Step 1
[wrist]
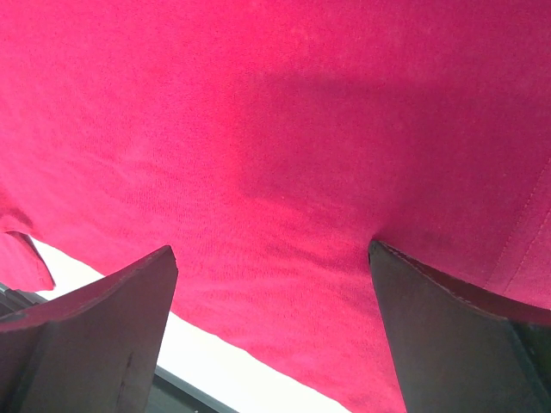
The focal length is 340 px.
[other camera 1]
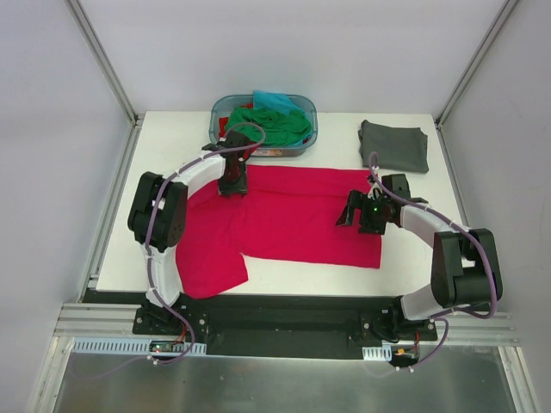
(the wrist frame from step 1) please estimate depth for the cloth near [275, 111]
14.3cm
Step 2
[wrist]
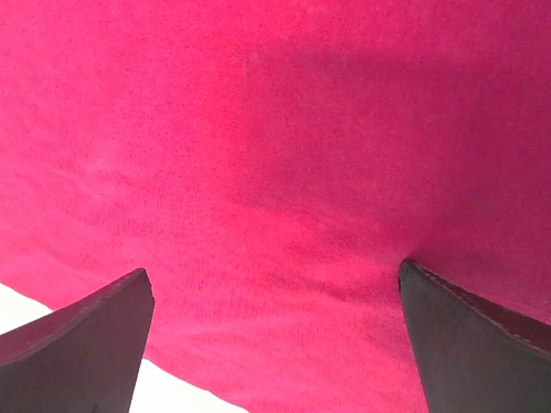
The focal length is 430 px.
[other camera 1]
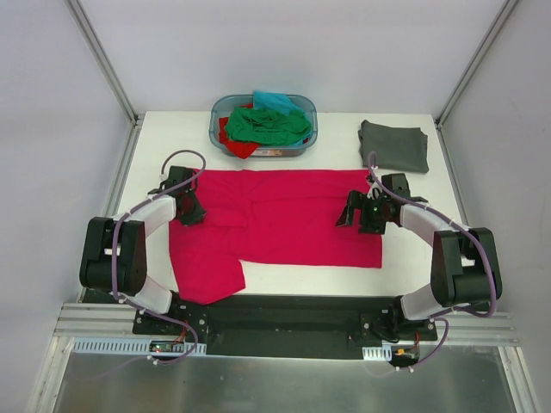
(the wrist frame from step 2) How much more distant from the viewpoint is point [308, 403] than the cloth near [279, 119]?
5.2cm
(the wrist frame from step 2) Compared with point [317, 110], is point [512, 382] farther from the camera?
no
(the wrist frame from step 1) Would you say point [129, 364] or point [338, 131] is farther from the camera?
point [338, 131]
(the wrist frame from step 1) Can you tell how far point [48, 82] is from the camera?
21.2cm
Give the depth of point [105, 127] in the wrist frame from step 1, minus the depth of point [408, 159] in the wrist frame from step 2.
7.4cm
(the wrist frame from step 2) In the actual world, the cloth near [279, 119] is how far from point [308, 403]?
13.3cm
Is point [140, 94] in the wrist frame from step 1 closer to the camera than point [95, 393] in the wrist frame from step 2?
no
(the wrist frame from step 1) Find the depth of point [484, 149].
11.1cm
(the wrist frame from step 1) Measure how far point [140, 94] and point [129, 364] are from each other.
13.6cm
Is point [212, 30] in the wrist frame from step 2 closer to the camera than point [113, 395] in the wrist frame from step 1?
no
